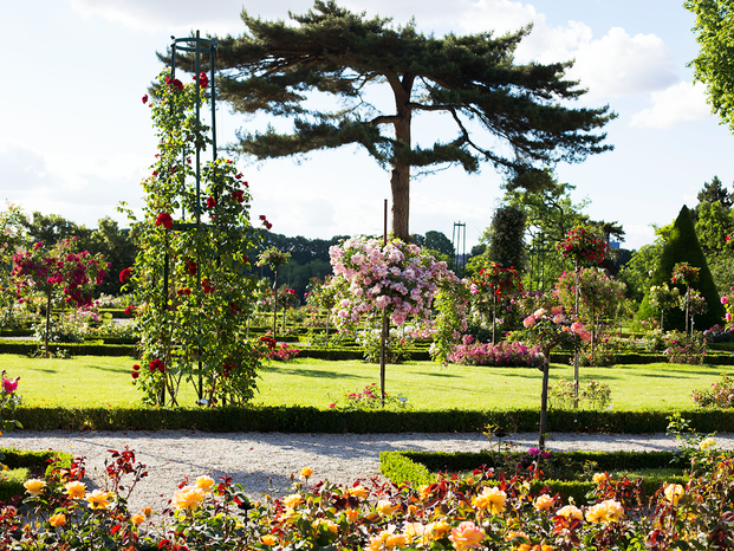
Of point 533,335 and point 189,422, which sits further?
point 189,422

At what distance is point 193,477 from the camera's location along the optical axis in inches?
183

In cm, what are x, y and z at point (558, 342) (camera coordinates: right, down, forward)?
(159, 55, 514)

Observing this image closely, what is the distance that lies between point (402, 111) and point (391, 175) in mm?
1698

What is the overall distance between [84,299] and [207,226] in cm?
796

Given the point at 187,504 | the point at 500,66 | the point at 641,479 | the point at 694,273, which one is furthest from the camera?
the point at 694,273

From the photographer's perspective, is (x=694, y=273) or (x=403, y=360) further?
(x=694, y=273)

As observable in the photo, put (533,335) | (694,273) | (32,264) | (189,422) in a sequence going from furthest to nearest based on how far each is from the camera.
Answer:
(694,273) > (32,264) > (189,422) > (533,335)

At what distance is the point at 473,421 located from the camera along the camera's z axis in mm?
6627

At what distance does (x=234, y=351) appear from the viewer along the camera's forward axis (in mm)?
6483

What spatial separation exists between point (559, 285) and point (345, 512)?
16809mm

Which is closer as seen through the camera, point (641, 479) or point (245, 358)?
point (641, 479)

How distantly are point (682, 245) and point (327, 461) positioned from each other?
19710mm

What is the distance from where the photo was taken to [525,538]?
2.02 meters

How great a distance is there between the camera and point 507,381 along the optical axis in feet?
33.9

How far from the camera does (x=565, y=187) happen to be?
33.8m

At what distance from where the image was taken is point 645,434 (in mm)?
6790

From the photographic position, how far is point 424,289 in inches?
303

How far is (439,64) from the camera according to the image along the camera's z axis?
13749 mm

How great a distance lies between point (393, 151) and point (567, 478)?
1009 cm

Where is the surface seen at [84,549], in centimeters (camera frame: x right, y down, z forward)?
(-103, 100, 231)

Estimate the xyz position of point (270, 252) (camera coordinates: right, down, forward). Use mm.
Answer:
(-2500, -597, 16203)

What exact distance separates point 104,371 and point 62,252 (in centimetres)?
398
